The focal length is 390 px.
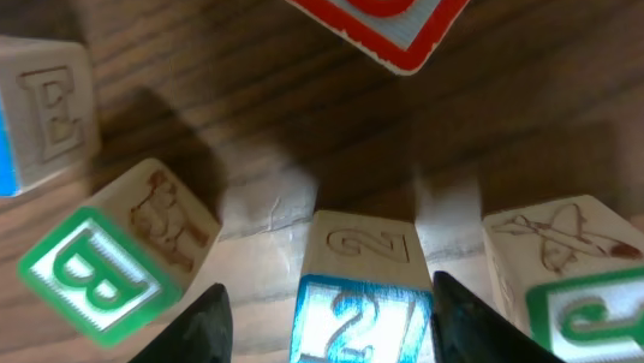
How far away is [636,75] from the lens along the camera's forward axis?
93 mm

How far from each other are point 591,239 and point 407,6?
0.224ft

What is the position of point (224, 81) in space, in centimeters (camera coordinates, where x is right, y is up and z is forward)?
(-2.5, 2.6, 10.0)

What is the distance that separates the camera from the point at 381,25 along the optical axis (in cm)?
6.4

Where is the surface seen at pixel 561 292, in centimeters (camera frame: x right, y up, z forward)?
(5.0, -2.3, 8.2)

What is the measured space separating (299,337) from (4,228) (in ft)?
0.338

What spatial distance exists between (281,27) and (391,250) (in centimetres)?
6.1

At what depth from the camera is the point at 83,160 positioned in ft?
0.336

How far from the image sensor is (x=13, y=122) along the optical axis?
0.078 m

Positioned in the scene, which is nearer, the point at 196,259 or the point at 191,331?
the point at 191,331

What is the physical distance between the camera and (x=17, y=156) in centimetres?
8.0

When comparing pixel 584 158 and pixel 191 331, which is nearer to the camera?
pixel 191 331

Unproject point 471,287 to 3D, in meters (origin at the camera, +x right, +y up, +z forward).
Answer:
(0.045, -0.032, 0.119)

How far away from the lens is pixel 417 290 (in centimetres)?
8.5

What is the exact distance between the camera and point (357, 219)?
109 mm

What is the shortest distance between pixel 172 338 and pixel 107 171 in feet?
0.208

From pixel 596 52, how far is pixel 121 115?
0.399ft

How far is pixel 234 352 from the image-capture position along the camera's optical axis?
13.6cm

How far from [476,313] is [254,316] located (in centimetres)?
7.8

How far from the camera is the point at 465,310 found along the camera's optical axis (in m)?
0.075
